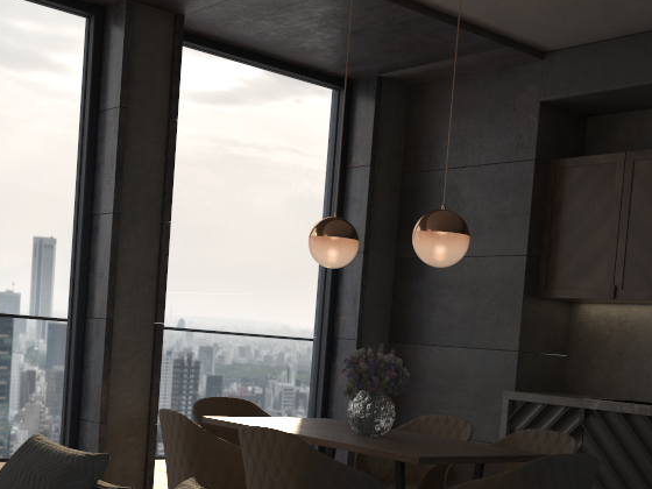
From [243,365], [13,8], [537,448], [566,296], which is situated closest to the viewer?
[537,448]

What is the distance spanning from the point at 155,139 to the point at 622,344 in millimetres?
3110

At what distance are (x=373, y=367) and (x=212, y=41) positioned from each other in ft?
9.96

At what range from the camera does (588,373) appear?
6567 mm

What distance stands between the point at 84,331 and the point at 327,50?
2349 millimetres

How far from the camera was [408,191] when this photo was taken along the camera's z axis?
7378mm

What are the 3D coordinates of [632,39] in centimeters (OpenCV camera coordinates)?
(175, -116, 610)

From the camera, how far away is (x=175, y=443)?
4207 mm

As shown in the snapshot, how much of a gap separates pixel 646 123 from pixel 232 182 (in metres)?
2.64

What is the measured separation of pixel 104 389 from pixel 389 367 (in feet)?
6.96

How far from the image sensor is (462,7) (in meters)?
5.91

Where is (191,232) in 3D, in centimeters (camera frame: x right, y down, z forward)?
(-85, -7, 664)

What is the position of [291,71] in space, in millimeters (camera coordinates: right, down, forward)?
(-227, -1133, 7134)

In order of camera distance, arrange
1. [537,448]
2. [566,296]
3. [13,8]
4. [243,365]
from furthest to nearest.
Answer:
[243,365], [566,296], [13,8], [537,448]

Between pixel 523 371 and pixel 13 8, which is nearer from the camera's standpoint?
pixel 13 8

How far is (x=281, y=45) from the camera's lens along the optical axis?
6774mm

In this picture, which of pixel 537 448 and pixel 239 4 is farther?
pixel 239 4

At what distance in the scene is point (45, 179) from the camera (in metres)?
6.03

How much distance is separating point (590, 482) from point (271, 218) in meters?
3.77

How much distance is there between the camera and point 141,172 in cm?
612

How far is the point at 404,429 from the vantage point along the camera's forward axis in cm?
533

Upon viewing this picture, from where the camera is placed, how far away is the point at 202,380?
6.64 m

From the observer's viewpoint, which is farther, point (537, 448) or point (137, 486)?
point (137, 486)
